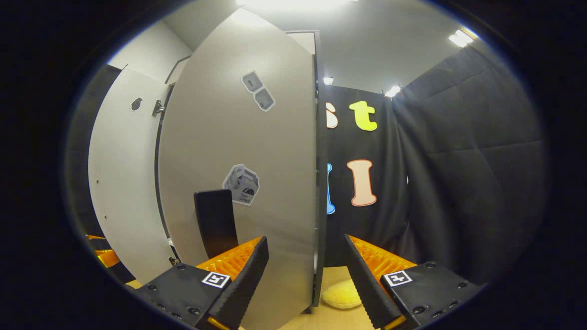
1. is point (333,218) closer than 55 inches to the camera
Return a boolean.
True
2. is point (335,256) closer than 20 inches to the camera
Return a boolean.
False
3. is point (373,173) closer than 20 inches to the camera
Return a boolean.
False
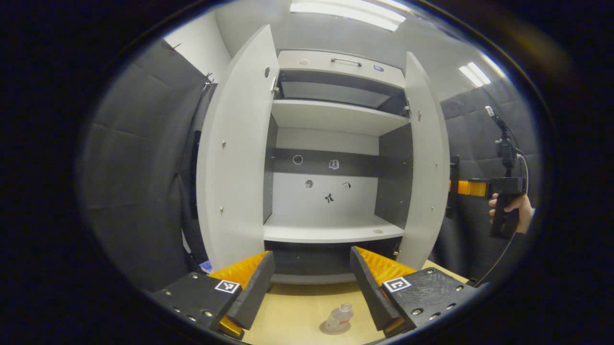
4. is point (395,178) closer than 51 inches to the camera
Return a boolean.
True
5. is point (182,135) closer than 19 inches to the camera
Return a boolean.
False
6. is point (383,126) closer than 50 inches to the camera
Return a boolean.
True
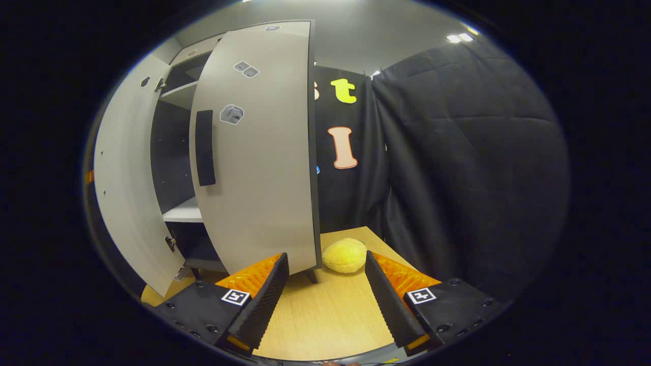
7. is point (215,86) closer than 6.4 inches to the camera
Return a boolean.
False
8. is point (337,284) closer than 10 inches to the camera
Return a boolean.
False
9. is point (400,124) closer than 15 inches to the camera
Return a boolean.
False
